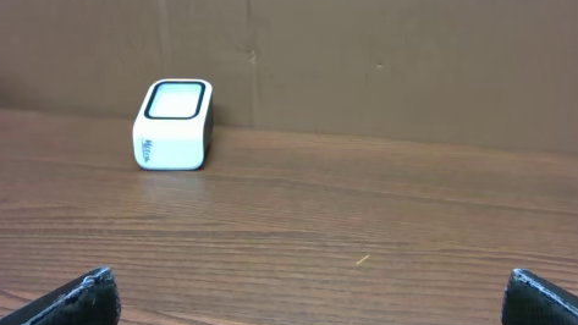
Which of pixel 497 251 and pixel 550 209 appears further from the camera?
pixel 550 209

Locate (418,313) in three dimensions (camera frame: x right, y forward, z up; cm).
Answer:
(10.6, 32.2, -12.3)

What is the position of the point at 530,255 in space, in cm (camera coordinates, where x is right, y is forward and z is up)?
(24.0, 38.3, -9.3)

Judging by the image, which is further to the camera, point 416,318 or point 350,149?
point 350,149

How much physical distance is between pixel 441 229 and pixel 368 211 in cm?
8.1

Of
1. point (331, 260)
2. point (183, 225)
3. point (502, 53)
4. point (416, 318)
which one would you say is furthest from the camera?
point (502, 53)

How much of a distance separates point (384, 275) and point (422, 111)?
319 mm

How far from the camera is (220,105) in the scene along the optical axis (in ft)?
2.158

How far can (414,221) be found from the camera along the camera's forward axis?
432 millimetres

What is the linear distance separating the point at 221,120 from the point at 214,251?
1.052ft

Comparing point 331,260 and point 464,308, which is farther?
point 331,260

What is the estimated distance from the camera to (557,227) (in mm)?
423

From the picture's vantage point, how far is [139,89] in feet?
2.211

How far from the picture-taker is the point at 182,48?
0.625 meters

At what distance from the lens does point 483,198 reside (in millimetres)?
476

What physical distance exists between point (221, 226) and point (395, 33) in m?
0.359

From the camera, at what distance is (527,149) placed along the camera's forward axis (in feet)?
1.944

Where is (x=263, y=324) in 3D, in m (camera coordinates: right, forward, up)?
(-0.019, 0.316, -0.126)

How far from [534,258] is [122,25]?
0.641 metres

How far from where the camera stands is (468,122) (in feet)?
1.937

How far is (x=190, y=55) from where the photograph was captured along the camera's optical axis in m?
0.628

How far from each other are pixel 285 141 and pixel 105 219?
0.917ft

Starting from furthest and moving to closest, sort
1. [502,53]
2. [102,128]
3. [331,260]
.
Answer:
[102,128] > [502,53] > [331,260]
